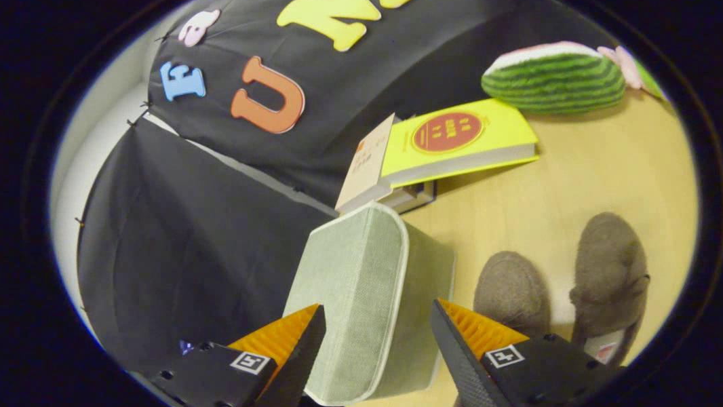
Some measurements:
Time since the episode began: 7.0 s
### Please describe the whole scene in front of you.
Two gripper fingers with orange pads reach in from the bottom of a round, fisheye-like view, near a grey-green fabric box. Beyond it are books and a watermelon-patterned object on a light wood-coloured surface, with a pair of brown slippers to the right. Black cloth with colourful letters covers the background on the left and top.

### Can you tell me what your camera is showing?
My wrist camera shows a wooden-looking surface with a grey-green fabric box, books, slippers and a watermelon-patterned object, next to dark cloth with colourful letters on it.

### What depth would a depth sensor at the camera report for the yellow book at <458, 138>? Measure in centimeters. Digits only.
33.2

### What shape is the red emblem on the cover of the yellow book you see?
An oval

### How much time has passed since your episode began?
7.0 seconds have passed since the episode began.

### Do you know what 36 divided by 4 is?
It's 9

